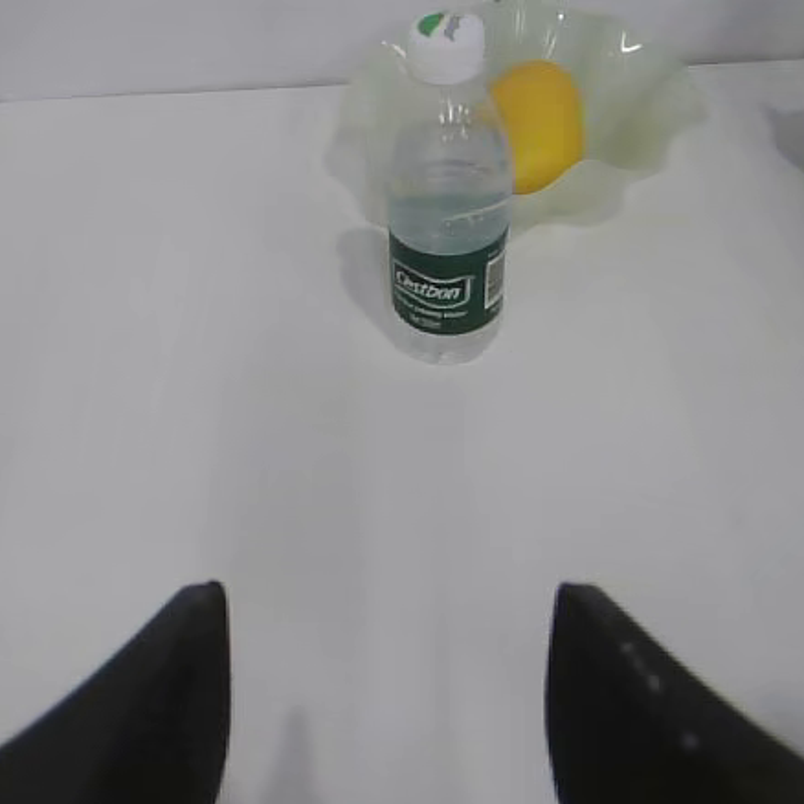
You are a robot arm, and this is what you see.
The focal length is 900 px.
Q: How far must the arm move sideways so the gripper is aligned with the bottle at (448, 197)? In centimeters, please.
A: 3.3 centimeters right
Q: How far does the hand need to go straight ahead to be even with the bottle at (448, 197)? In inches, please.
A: 12.1 inches
